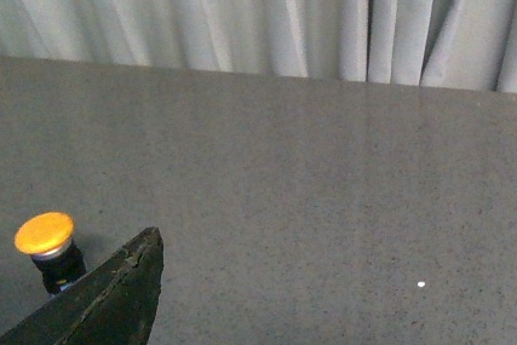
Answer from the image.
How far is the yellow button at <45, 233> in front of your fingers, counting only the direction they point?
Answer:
around 18.3 centimeters
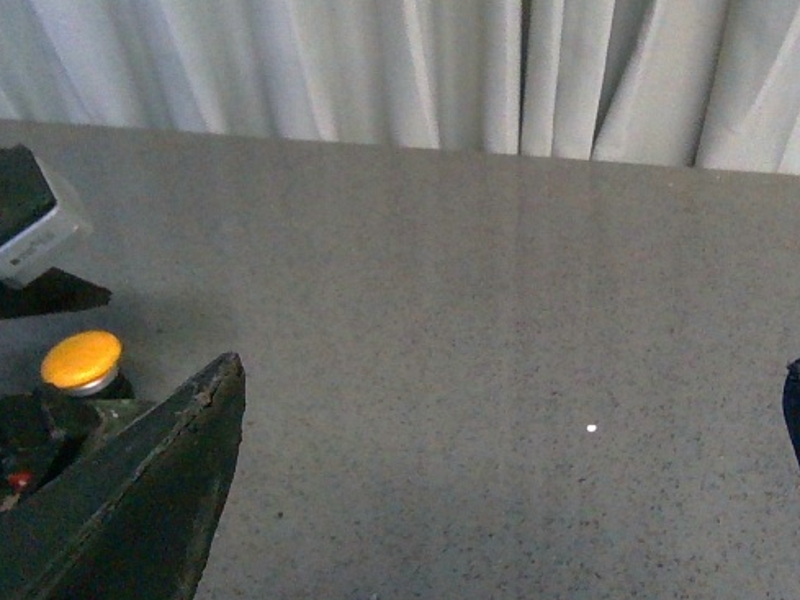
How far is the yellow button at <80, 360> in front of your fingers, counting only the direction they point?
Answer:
around 18.2 centimeters
